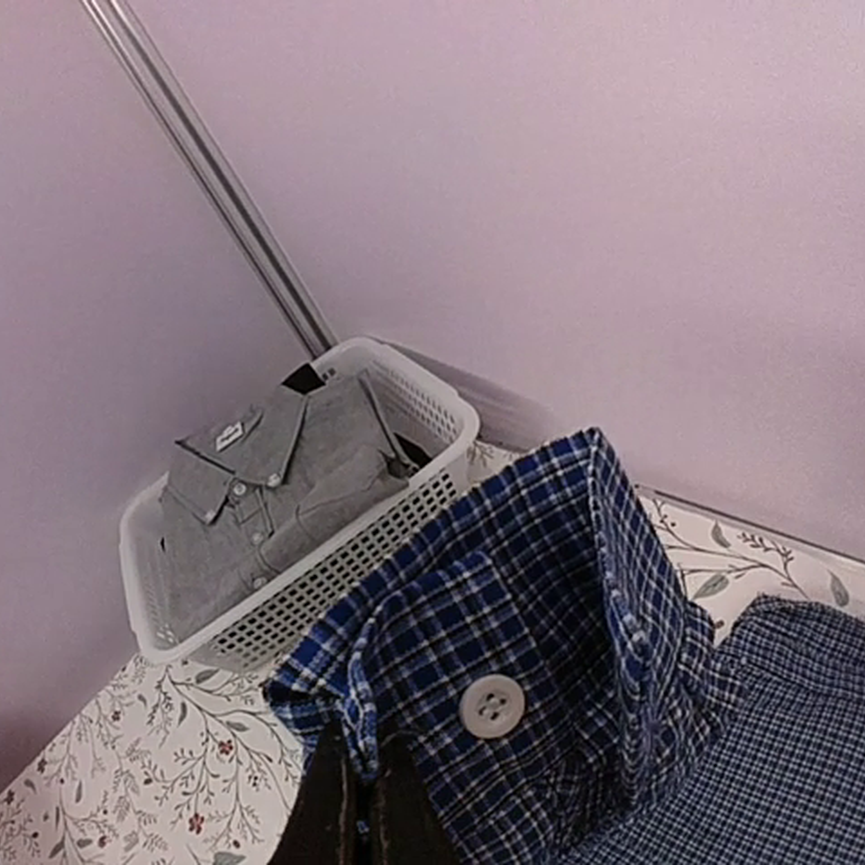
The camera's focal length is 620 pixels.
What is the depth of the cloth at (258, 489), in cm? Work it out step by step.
Actual size ≈ 24.9 cm
Edge pixels: (160, 554), (380, 409)
Apparent size = √((380 − 160)² + (554 − 409)²) = 263 px
Depth = focal length × actual size ÷ apparent size = 620 × 24.9 ÷ 263 = 58.7 cm
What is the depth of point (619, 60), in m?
0.255
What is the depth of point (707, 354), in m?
0.352
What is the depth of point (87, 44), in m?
0.503
